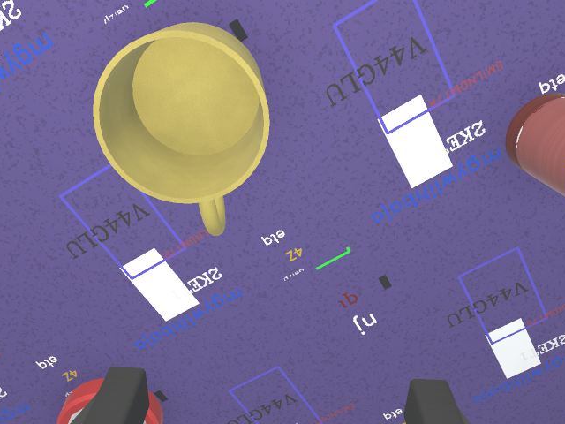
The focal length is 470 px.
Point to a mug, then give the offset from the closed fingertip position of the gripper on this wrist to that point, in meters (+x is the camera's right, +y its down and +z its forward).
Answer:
(184, 117), offset (-0.066, -0.101, 0.223)

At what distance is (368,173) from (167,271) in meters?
0.175

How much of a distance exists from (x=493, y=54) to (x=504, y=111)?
0.042m

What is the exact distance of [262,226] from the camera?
36.2 centimetres

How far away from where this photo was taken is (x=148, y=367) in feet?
1.347

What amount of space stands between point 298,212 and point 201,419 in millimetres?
229

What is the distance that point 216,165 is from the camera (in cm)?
30.4

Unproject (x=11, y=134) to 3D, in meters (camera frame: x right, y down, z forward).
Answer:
(-0.186, -0.053, 0.318)

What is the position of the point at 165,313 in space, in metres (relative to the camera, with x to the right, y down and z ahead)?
(-0.097, 0.084, 0.388)

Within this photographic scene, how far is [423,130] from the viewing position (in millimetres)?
339

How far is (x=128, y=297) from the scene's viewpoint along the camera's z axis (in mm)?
379

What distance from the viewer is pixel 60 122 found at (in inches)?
12.50

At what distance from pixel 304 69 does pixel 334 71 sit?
0.020 metres

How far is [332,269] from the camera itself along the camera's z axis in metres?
0.382

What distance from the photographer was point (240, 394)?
43.1cm
